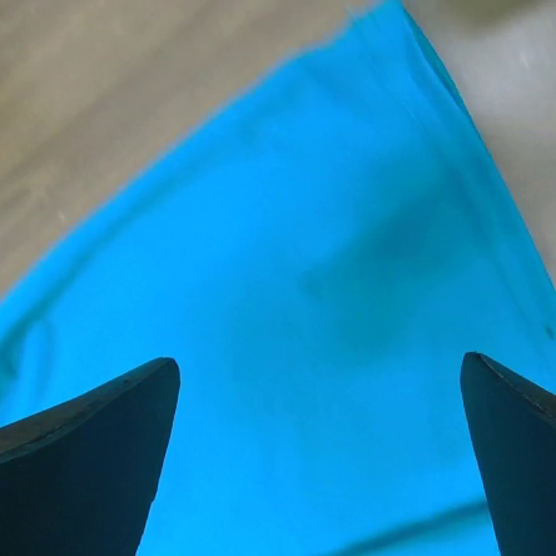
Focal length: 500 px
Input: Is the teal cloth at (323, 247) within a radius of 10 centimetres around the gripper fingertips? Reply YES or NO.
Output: YES
